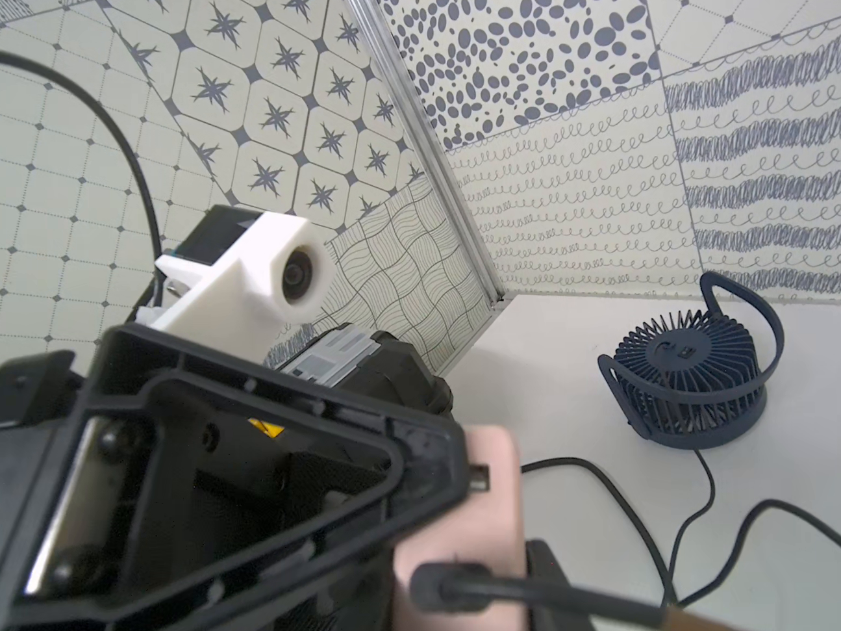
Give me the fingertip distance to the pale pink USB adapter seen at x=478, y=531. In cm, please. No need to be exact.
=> It measures 1 centimetre.
